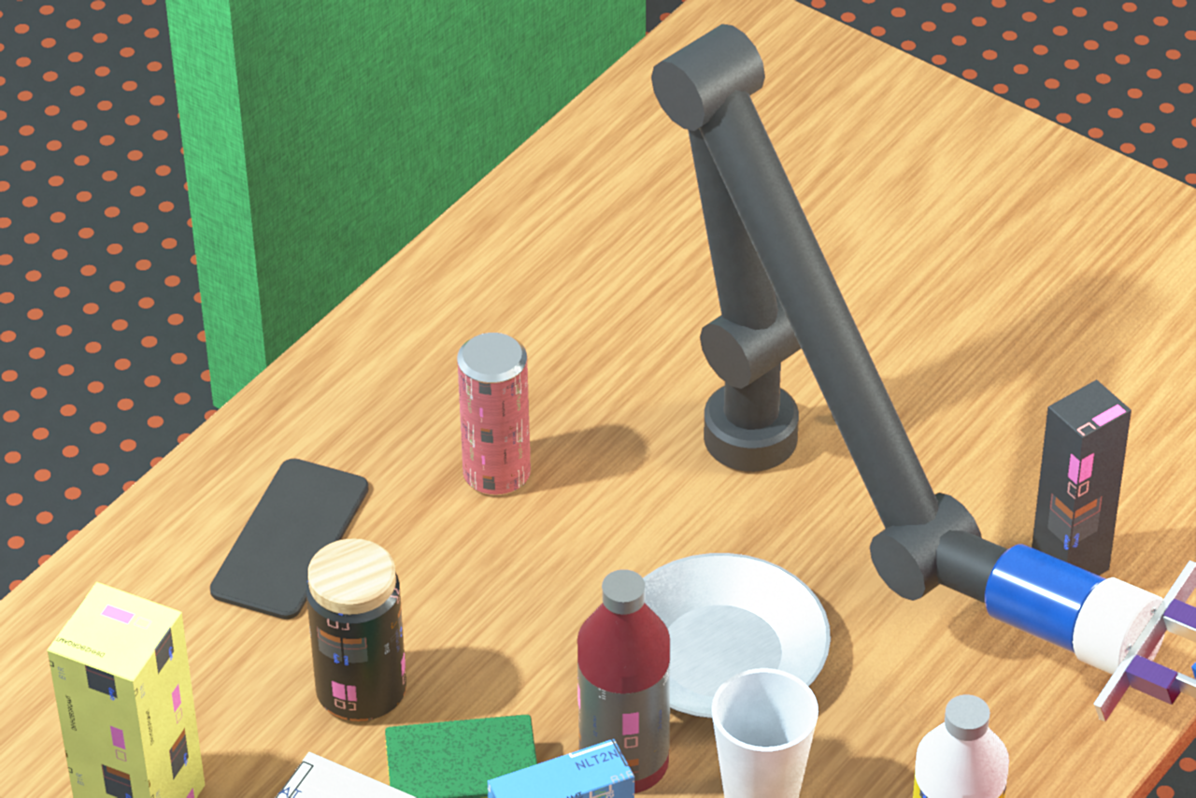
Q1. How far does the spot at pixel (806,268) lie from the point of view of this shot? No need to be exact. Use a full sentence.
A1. The z-distance from the camera to the spot at pixel (806,268) is 2.7 m.

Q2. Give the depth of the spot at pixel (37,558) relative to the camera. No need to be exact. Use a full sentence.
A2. The camera depth at the spot at pixel (37,558) is 4.1 m.

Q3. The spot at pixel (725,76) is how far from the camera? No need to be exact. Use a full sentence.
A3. Looking through the camera, the spot at pixel (725,76) is about 2.7 m away.

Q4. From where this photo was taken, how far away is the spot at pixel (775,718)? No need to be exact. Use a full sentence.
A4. The camera is separated from the spot at pixel (775,718) by 2.7 m.

